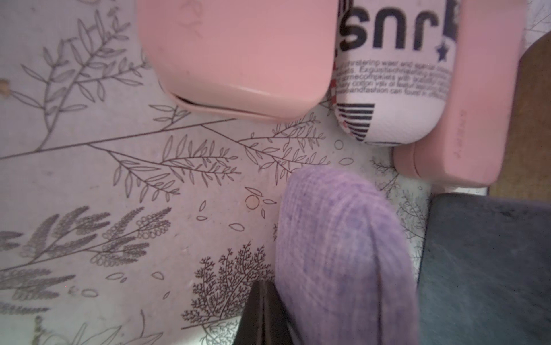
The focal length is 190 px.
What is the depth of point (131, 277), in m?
0.083
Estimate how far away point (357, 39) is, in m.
0.084
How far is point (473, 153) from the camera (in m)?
0.117
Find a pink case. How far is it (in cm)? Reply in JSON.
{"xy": [240, 58], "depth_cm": 6.3}
